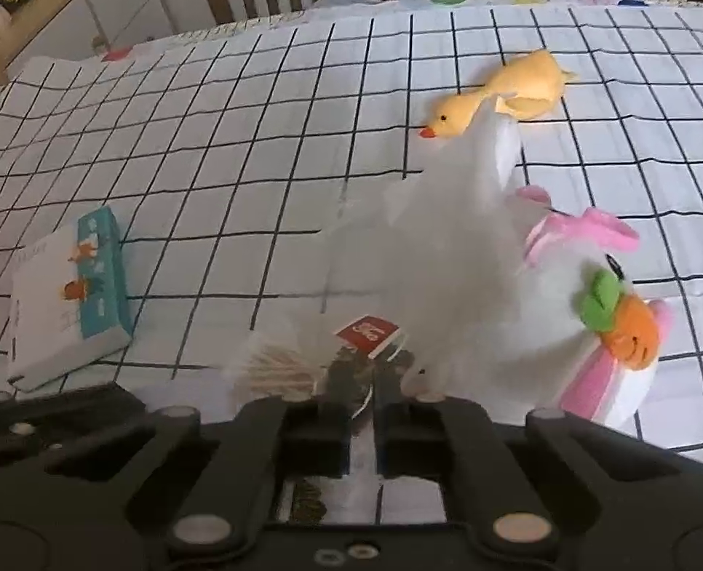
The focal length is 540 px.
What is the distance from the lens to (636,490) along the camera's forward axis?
0.202ft

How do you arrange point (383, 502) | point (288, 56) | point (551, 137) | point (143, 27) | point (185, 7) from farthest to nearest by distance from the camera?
point (185, 7)
point (143, 27)
point (288, 56)
point (551, 137)
point (383, 502)

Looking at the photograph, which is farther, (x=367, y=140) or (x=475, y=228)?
(x=367, y=140)

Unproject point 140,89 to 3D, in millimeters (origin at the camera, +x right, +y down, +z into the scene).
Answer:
(-210, -190, 480)

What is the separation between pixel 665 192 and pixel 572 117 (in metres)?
0.090

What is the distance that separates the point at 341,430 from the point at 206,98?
1.357 feet

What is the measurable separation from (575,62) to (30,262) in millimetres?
436

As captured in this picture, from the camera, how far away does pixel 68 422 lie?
154 mm

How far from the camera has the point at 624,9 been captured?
0.424 m

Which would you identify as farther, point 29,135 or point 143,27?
point 143,27

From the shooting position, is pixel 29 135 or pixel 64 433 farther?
pixel 29 135

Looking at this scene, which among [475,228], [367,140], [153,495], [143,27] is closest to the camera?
[153,495]

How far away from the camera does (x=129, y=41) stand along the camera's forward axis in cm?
95.6

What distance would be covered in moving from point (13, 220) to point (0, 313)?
0.351 feet

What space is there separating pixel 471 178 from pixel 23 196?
406 millimetres

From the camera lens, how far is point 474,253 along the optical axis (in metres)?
0.190

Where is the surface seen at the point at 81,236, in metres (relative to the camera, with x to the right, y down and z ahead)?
(-0.181, -0.030, 0.330)

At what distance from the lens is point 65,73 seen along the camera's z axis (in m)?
0.534

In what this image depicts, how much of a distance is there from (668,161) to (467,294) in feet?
0.706

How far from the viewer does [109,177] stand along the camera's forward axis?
0.402 m

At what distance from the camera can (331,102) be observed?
40.0 cm

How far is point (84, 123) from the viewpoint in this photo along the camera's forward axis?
46.4 centimetres

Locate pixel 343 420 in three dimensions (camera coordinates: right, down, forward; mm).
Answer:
(-1, 25, 98)
